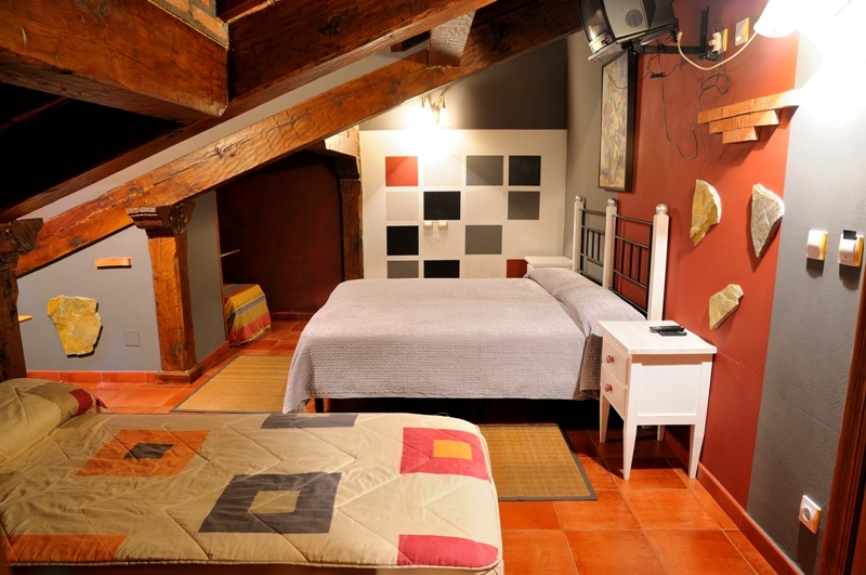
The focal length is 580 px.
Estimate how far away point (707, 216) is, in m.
2.550
